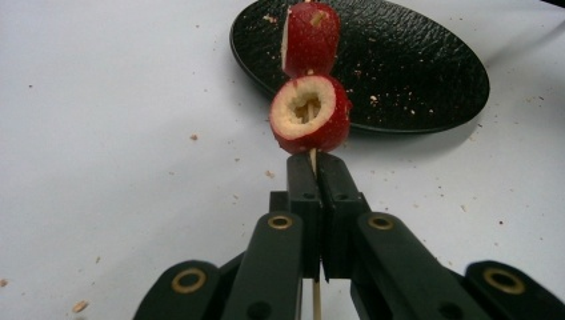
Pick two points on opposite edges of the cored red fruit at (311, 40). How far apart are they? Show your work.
Actual size ≈ 1.9 cm
Edges: (283, 40), (337, 40)
Size in the image = 337 - 283 = 54 px
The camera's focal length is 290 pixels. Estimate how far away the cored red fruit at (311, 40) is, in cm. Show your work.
Distance from the camera = focal length * actual size / size in the image = 290 * 1.9 / 54 = 10.2 cm
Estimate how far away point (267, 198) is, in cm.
16.0
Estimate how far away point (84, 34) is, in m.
0.243
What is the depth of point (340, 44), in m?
0.261
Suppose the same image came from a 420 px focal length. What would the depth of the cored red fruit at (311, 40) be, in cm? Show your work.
Distance from the camera = focal length * actual size / size in the image = 420 * 1.9 / 54 = 14.8 cm
